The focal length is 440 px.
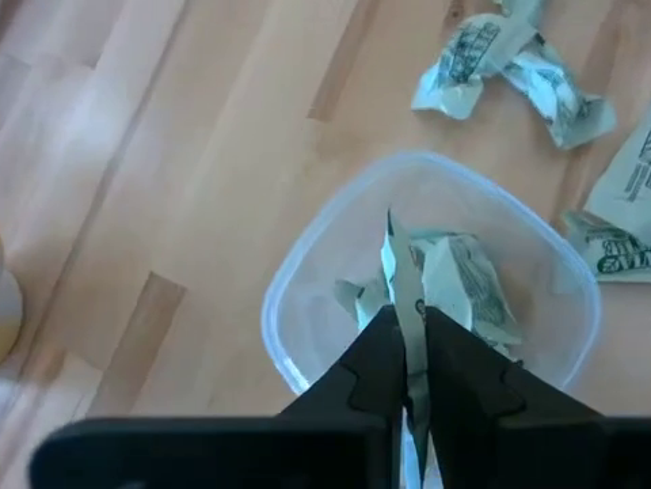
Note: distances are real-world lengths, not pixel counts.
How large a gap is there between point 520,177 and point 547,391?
0.428 feet

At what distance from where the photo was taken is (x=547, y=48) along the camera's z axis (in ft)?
0.559

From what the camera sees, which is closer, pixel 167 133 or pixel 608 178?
pixel 608 178

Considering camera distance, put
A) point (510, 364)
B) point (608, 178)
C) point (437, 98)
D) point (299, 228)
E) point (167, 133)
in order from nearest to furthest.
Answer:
point (510, 364)
point (608, 178)
point (437, 98)
point (299, 228)
point (167, 133)

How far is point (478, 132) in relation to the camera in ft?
0.594

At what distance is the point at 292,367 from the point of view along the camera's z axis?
135 millimetres

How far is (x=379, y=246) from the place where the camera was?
0.609 feet

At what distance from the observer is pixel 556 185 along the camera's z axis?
167 mm

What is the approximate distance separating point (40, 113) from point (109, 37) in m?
0.058

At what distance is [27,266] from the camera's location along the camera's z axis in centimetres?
24.7

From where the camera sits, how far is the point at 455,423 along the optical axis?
7.0 cm

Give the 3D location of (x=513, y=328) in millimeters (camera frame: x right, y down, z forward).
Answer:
(68, 30, 153)

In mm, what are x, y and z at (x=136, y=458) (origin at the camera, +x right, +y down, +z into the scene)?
(-15, 17, 37)

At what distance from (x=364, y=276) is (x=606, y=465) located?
152 millimetres

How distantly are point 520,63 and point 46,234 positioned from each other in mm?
246

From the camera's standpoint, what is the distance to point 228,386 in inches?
7.83

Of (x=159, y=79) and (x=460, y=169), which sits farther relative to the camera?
(x=159, y=79)
